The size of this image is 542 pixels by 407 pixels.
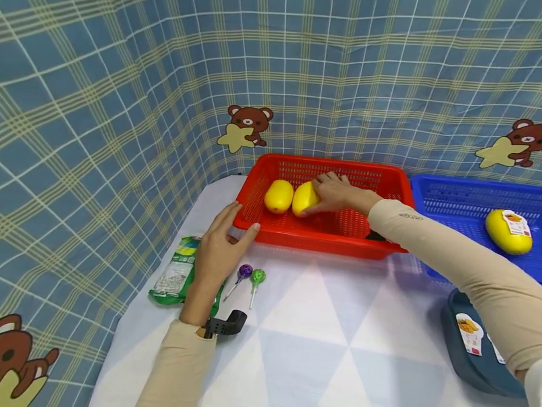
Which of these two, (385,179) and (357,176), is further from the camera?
(357,176)

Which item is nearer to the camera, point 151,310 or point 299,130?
point 151,310

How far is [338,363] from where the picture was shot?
0.409 m

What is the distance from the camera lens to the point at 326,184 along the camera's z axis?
56.5cm

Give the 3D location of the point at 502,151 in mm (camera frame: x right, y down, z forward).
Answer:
(535, -133, 588)

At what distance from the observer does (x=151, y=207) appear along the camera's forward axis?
49.0 centimetres

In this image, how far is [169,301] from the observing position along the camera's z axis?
469mm

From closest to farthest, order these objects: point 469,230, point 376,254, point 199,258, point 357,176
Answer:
point 199,258, point 376,254, point 469,230, point 357,176

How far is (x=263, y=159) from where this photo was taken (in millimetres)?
639

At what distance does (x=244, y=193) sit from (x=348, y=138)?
1.005ft

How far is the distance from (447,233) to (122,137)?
0.467m

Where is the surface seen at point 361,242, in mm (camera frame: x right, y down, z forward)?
(158, 76, 458)

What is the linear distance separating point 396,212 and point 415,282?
20.4 cm

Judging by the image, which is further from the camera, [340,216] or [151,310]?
[340,216]

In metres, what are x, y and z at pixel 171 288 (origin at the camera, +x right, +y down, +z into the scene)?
(-0.178, 0.169, 0.489)

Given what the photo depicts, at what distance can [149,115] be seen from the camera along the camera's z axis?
41.8 cm

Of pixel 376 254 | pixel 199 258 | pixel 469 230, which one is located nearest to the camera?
pixel 199 258

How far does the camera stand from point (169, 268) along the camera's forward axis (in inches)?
20.46

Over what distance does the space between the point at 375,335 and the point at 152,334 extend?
372 mm

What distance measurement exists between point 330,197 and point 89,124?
0.405 metres

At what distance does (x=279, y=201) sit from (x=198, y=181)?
0.204 m

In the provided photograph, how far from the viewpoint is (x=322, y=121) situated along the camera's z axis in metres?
0.615

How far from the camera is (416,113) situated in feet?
1.876
